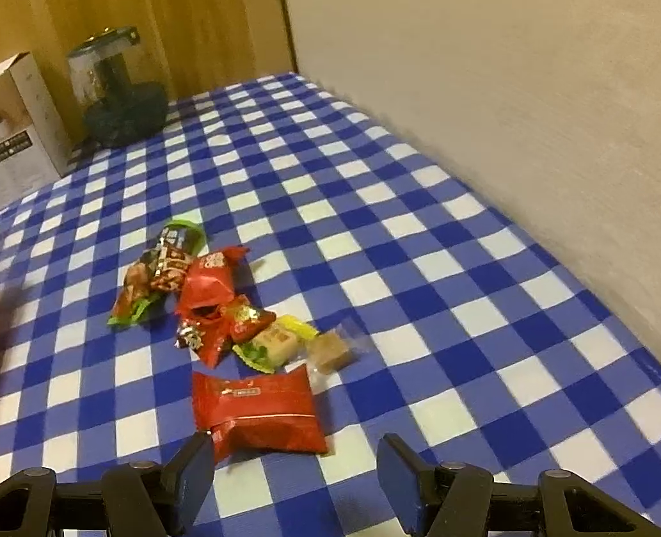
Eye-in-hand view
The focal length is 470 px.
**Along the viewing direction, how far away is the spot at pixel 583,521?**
2.8 inches

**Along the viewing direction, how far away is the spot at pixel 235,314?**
11.8 inches

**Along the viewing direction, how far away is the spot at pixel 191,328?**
11.5 inches

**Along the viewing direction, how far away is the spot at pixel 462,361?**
10.5 inches

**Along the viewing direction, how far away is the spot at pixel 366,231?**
15.1 inches

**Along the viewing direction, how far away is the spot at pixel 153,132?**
25.3 inches

